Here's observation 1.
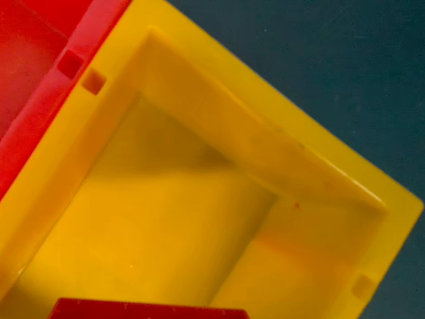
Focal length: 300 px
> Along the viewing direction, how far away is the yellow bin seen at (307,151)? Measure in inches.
4.8 in
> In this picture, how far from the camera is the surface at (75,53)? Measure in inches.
3.7 in
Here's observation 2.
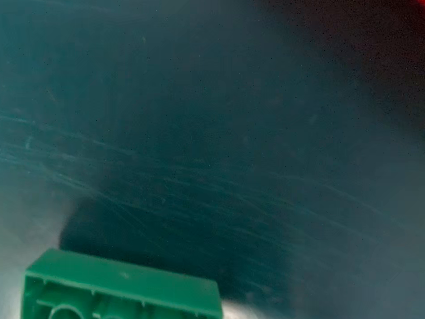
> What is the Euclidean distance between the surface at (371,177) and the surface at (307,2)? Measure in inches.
2.3 in
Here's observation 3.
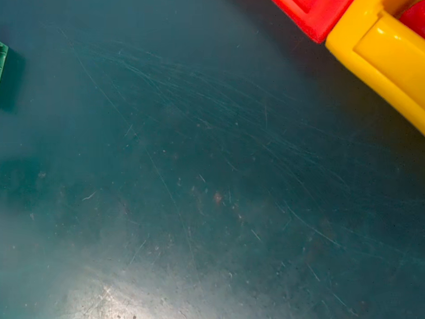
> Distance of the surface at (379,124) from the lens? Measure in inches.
8.7 in
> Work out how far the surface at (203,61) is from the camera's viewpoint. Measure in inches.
9.7 in
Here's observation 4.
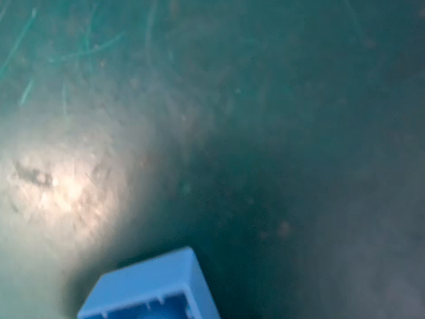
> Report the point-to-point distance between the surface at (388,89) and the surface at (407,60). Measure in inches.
0.3 in
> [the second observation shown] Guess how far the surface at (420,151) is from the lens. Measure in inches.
4.7 in
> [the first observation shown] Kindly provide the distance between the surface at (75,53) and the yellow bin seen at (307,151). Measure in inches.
3.4 in
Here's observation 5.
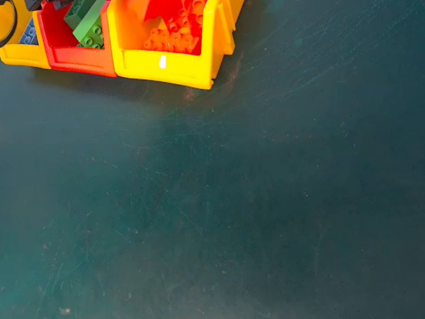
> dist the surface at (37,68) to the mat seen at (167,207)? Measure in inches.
12.4 in
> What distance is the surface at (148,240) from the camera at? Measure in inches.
11.4 in
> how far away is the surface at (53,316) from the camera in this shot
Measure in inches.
11.0 in
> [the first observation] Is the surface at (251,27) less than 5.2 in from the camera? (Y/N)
N
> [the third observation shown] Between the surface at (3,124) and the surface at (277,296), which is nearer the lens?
The surface at (277,296)
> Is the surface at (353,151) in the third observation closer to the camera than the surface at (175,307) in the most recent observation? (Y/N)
Y
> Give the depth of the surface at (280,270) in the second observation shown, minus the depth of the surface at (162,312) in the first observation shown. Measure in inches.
1.4 in
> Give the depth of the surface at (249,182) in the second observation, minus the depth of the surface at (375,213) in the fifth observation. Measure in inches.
-5.8 in
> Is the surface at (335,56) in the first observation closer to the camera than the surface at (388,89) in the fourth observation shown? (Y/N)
N
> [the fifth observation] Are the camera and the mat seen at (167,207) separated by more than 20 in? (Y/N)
N
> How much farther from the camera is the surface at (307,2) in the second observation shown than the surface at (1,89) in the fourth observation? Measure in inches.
1.0 in
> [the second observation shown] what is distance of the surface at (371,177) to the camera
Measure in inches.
4.7 in
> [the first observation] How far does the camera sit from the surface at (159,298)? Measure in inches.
6.6 in
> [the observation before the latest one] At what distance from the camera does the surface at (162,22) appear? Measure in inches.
3.3 in
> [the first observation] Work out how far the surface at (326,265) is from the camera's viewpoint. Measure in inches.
5.5 in
